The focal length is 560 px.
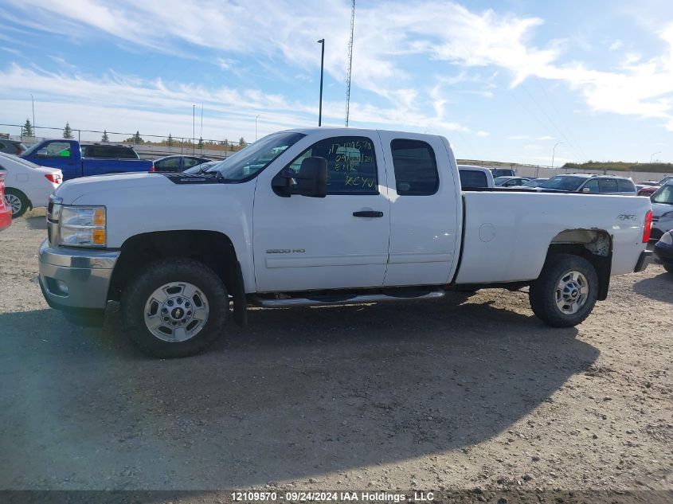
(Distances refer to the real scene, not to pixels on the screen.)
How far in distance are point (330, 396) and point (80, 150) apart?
15.6 meters

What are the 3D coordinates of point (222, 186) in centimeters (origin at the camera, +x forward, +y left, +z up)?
(483, 98, 56)

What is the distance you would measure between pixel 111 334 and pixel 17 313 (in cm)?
125

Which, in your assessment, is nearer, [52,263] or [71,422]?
[71,422]

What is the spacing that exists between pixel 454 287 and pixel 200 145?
38.3 metres

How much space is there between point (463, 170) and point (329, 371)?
7980 mm

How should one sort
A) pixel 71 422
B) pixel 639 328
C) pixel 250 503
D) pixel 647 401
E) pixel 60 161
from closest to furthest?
pixel 250 503 < pixel 71 422 < pixel 647 401 < pixel 639 328 < pixel 60 161

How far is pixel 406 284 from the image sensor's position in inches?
219

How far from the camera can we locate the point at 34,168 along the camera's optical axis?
512 inches

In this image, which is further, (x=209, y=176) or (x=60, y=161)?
(x=60, y=161)

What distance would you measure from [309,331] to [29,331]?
2654 millimetres

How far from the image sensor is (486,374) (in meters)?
4.89

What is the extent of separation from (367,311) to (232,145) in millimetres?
40221

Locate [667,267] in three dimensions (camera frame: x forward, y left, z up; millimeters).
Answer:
(10266, -6040, -276)

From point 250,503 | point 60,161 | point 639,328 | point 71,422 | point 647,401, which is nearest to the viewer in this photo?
point 250,503

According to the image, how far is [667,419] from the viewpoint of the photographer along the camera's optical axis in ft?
13.8

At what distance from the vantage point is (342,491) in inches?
120

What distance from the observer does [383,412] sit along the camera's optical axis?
159 inches

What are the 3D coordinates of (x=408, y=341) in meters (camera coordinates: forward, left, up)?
(5.66, -0.73, -0.91)

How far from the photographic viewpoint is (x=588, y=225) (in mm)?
6148

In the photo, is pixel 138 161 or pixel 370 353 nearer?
pixel 370 353

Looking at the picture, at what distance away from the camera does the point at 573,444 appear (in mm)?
3729

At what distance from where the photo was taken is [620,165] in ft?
236
